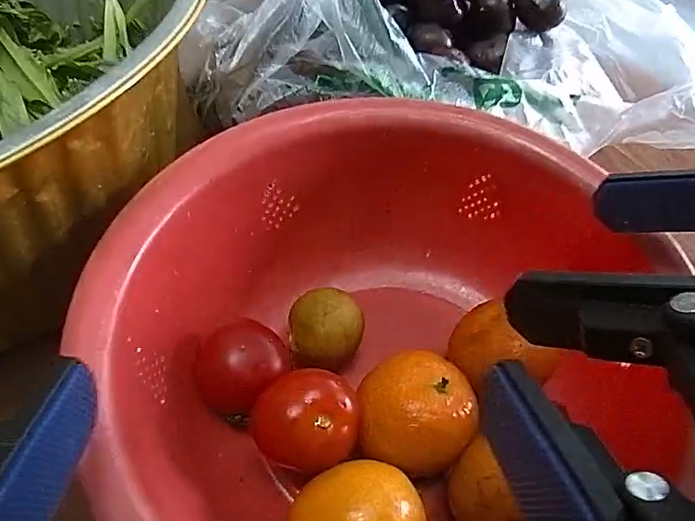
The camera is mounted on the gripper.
Operator: When the red strainer bowl at [415, 207] is moved to the red tomato at [306, 417], does it go right or left in the photo?
Robot: left
Operator: Answer farther or closer: relative to the camera, which way must the red strainer bowl at [415, 207] move to reach the red tomato at [306, 417]?
Robot: closer
Operator: Assuming the red strainer bowl at [415, 207] stays put, should the red tomato at [306, 417] be carried down or up in the picture to reach it?
Robot: up
Operator: Is the width of the red tomato at [306, 417] greater than 60 millimeters?
Robot: nope
